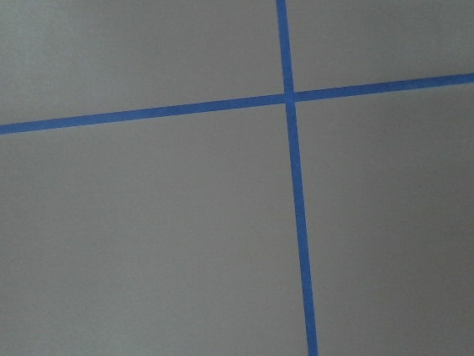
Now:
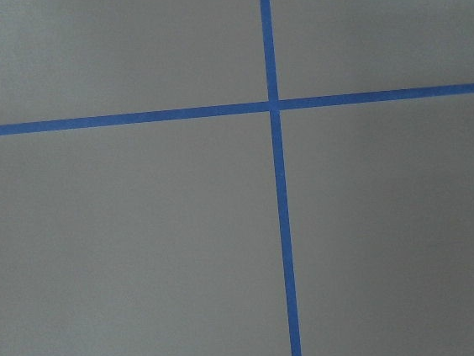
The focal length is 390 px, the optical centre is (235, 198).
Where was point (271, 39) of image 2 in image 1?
[285, 32]
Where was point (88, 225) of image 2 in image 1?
[111, 216]
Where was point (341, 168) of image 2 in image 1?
[357, 159]
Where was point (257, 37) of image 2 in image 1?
[272, 31]
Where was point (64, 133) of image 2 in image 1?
[88, 128]
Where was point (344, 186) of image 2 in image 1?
[360, 176]
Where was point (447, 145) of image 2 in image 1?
[465, 134]
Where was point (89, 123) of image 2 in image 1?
[111, 118]
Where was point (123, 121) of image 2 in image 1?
[144, 116]
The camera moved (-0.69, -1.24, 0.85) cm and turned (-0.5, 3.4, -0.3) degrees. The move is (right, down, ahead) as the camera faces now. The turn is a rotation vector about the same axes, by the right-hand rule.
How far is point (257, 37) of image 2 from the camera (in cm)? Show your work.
Same point in image 1: (272, 31)
Lens distortion: small
With the camera's turn undone = (272, 31) rotated by (0.5, -3.4, 0.3) degrees = (250, 28)
Shift in y = 28 − 37 = -9 px, too small to triangulate
Depth by eye ≈ 38.9 cm
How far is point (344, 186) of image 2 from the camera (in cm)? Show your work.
Same point in image 1: (360, 176)
Lens distortion: small
With the camera's turn undone = (360, 176) rotated by (0.5, -3.4, 0.3) degrees = (335, 174)
Shift in y = 174 − 186 = -12 px
Pixels from centre = 174 − 198 = -24 px
Depth = (focal length × move down − pixels from centre × move ahead) ÷ shift = (390 × (-1.24) − (-24) × 0.85) ÷ (-12) = (-483.6 − (-20.4)) ÷ (-12) = -463.2 ÷ (-12) = 38.6 cm
